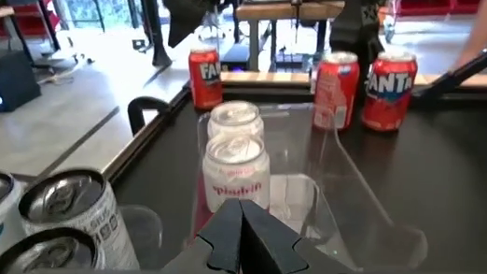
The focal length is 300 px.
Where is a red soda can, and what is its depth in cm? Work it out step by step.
Position in the image: (392, 75)
Endpoints: (379, 130), (398, 52)
Span in the image = √((398 − 379)² + (130 − 52)²) = 80 px
Physical span ≈ 12.7 cm
Distance = focal length × physical span ÷ span in the image = 300 × 12.7 ÷ 80 = 47.6 cm
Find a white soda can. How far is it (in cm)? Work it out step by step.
Position in the image: (237, 158)
Endpoints: (203, 173), (269, 173)
Span in the image = 269 − 203 = 66 px
Physical span ≈ 6.2 cm
Distance = focal length × physical span ÷ span in the image = 300 × 6.2 ÷ 66 = 28.2 cm
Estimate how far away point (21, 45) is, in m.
3.255
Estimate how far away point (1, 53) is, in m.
2.963
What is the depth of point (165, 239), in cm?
37.3
